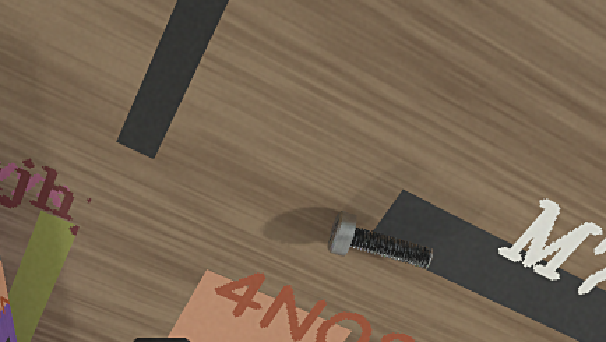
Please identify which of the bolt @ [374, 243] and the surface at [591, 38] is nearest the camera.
The surface at [591, 38], it seems.
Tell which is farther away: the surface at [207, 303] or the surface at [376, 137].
The surface at [207, 303] is further away.
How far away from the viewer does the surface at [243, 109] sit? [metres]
Around 0.221 metres.
